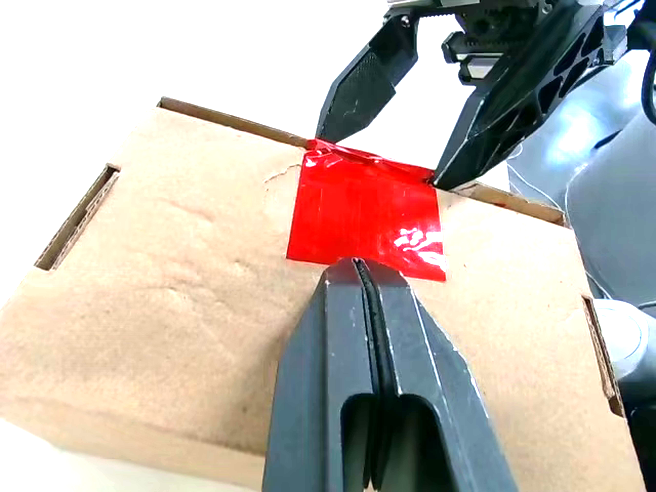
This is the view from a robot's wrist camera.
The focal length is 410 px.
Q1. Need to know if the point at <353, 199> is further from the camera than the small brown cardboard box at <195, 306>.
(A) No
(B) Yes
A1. B

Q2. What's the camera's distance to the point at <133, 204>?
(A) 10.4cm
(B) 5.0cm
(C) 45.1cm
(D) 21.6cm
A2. A

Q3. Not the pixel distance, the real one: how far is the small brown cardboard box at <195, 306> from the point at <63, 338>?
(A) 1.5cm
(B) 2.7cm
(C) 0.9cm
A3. B

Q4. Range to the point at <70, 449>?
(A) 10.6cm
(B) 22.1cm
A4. A

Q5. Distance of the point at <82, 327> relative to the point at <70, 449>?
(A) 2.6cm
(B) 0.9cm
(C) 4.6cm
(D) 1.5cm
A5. C

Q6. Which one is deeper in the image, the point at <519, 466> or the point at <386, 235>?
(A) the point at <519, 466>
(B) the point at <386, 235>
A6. B

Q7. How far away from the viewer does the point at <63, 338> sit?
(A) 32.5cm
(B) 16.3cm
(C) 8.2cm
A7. C

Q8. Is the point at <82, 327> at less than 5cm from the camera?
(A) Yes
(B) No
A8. B

